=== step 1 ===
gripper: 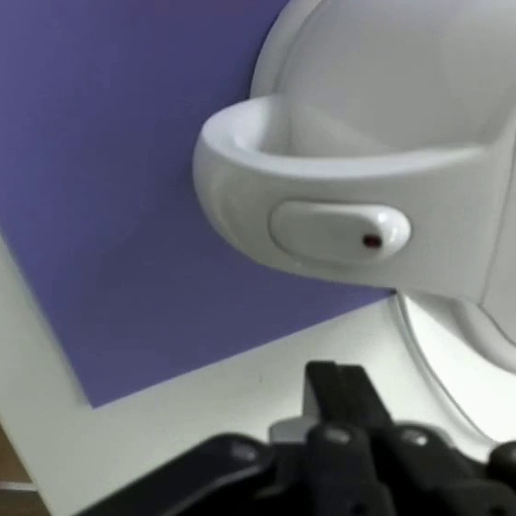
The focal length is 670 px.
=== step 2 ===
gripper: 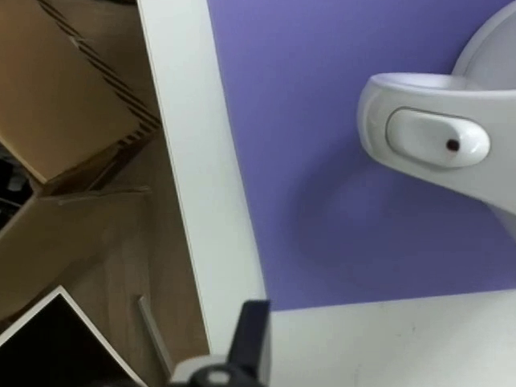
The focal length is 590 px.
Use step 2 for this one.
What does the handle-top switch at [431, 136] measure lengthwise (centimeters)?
Roughly 3.8 centimeters

